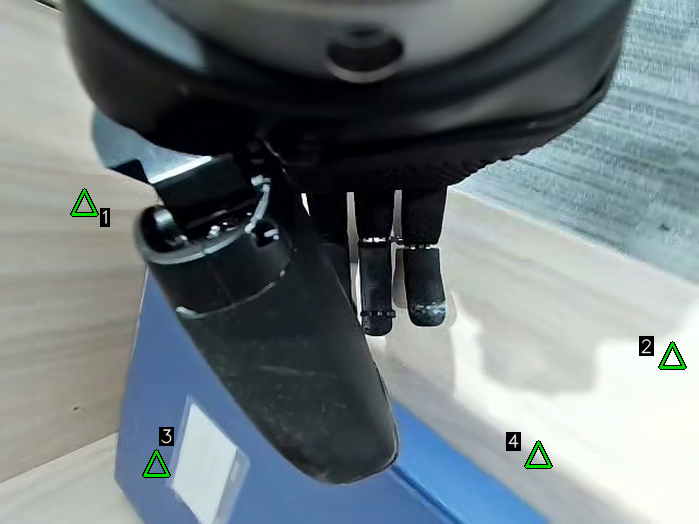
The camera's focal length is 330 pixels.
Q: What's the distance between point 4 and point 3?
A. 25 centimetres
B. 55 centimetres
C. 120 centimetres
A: A
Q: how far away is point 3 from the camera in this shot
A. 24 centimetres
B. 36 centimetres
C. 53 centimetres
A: A
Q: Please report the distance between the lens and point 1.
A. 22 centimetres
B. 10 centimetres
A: A
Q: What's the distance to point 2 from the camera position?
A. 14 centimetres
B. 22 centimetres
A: A
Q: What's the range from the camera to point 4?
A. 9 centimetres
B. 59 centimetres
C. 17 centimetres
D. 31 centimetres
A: C
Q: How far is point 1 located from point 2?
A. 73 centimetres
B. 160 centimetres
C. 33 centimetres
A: C
